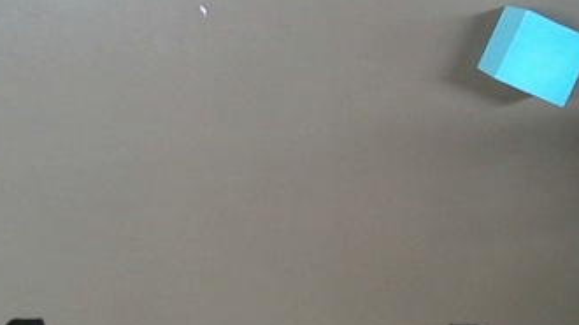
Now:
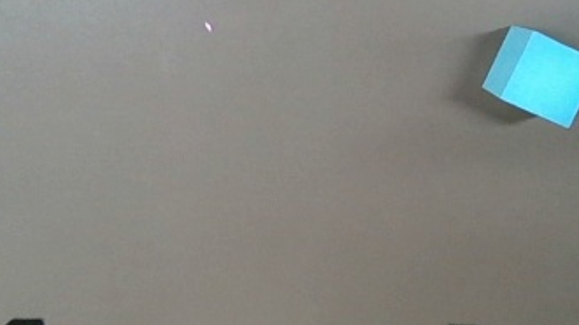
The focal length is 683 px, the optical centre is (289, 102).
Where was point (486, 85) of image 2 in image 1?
[481, 65]
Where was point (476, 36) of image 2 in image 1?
[471, 16]
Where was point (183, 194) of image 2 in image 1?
[181, 177]
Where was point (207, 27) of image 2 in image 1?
[203, 10]
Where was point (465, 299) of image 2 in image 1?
[462, 279]
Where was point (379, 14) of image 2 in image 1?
out of view
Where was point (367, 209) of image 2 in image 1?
[364, 191]
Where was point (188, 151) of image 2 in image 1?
[185, 135]
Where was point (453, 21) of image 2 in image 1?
[448, 2]
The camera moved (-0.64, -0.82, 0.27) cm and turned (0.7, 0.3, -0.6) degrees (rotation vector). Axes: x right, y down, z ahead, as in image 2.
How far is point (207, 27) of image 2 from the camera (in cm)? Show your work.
In image 1: (203, 10)
Lens distortion: small
Without the rotation = (203, 10) rotated by (-0.7, -0.3, 0.6) degrees = (200, 18)
Disparity in y = 18 − 27 = -9 px, too small to triangulate
Estimated depth ≈ 59.1 cm
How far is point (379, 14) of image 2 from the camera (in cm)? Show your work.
In image 1: out of view, so can't triangulate
Estimated depth ≈ 58.6 cm
